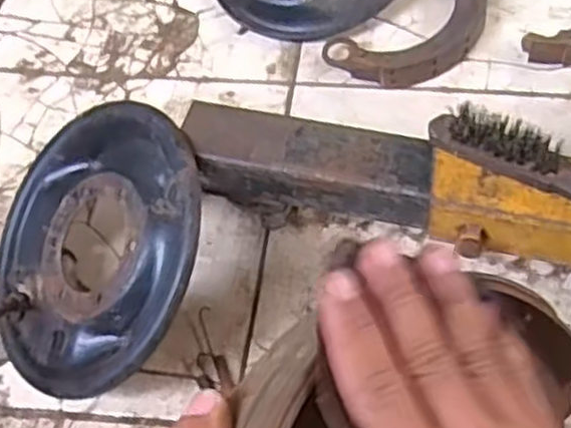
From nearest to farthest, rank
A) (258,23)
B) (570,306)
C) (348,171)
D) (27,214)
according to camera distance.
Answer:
(348,171), (570,306), (27,214), (258,23)

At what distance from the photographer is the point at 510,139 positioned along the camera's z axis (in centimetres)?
59.6

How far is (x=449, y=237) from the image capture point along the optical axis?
643 mm

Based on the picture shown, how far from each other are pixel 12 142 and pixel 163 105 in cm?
17.8

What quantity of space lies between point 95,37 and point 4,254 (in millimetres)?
317

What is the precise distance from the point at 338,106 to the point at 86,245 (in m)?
0.32

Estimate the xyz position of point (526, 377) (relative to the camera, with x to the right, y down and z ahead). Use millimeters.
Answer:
(94, 64, 290)

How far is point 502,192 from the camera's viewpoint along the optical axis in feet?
2.03

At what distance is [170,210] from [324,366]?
44.3cm

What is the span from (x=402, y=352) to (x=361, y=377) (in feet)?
0.06

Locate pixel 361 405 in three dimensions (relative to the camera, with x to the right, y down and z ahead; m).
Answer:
(0.026, 0.065, 0.260)

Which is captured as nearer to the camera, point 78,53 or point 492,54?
point 492,54

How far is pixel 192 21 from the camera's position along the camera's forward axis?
3.187 ft

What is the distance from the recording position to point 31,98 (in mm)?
958

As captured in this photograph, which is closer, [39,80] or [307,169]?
[307,169]

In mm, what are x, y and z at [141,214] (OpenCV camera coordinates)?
(-128, 0, 708)

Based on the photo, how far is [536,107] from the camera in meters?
0.84

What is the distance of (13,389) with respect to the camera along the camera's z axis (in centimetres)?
78.7

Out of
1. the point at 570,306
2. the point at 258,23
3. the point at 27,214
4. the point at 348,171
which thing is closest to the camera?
the point at 348,171

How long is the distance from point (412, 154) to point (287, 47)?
0.33 m

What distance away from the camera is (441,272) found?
0.953 ft

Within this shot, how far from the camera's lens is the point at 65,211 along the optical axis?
773mm

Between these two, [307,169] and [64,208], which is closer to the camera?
[307,169]
